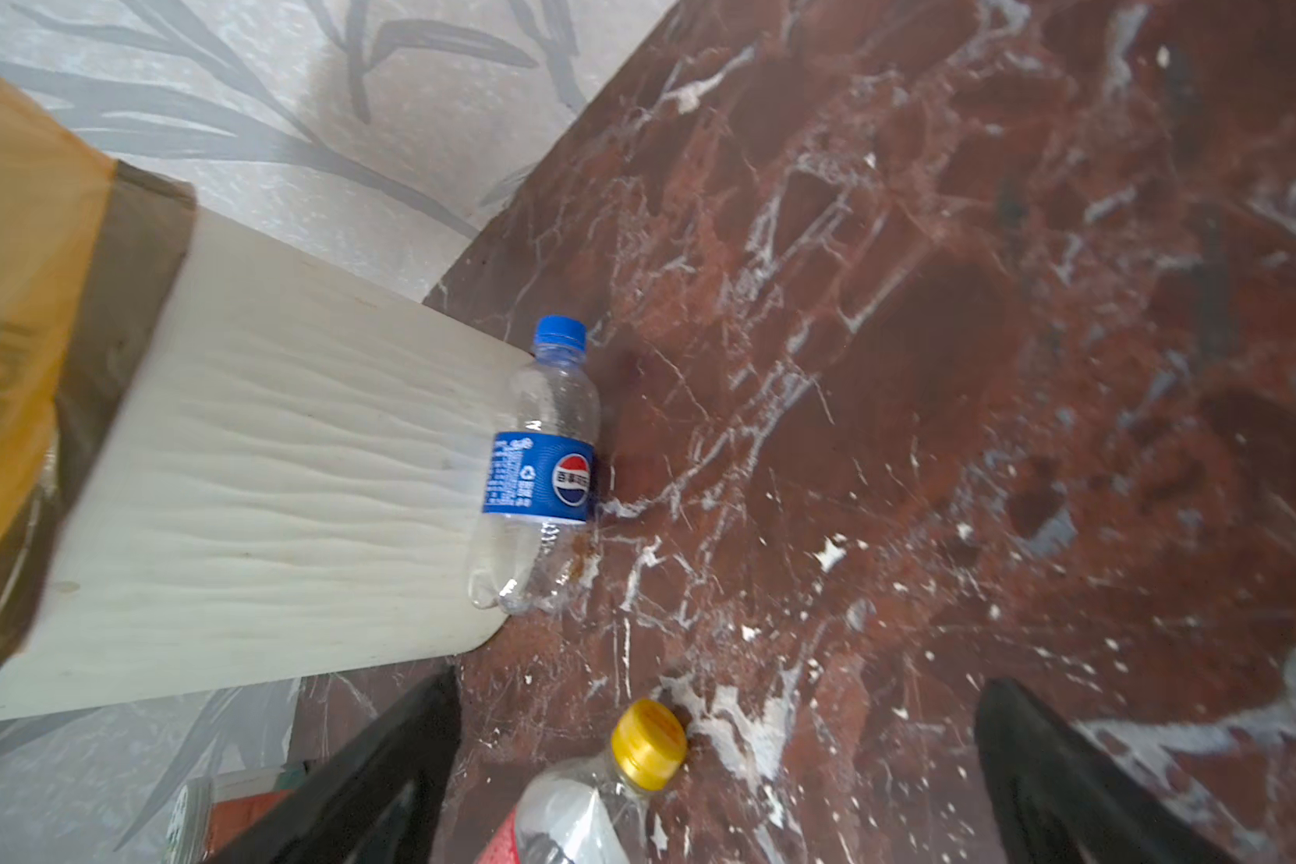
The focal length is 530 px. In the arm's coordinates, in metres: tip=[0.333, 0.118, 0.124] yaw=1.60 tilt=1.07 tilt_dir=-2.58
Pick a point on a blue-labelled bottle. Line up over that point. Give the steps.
Blue-labelled bottle: at (534, 515)
Going straight down, the gripper lands at: (943, 665)
Error right in the picture: about -0.180 m
Error up in the picture: about 0.063 m
Picture right, in the arm's axes = (cos(yaw), sin(yaw)) = (cos(1.60), sin(1.60)) = (-0.029, 1.000)
Picture up, in the arm's axes = (-sin(yaw), cos(yaw)) = (-1.000, -0.029)
Move = error right * picture right + error up * picture up = -0.180 * (-0.029, 1.000) + 0.063 * (-1.000, -0.029) = (-0.058, -0.182) m
Goal = tip + move = (0.333, 0.118) + (-0.058, -0.182) = (0.275, -0.064) m
Length of the move = sqrt((-0.058)^2 + (-0.182)^2) = 0.191 m
Already lined up (within 0.02 m)? 0.191 >= 0.02, so no
